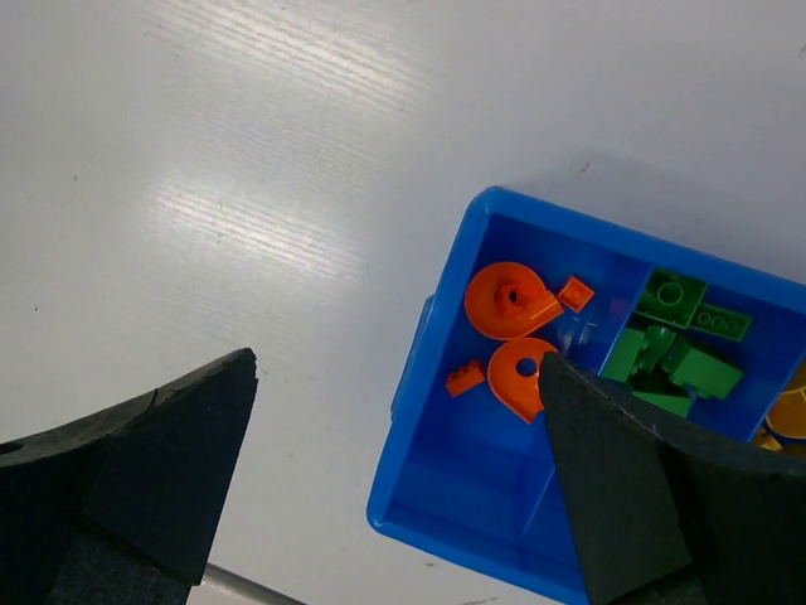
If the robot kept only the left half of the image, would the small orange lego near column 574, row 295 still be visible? no
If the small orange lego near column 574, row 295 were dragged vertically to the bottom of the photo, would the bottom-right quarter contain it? yes
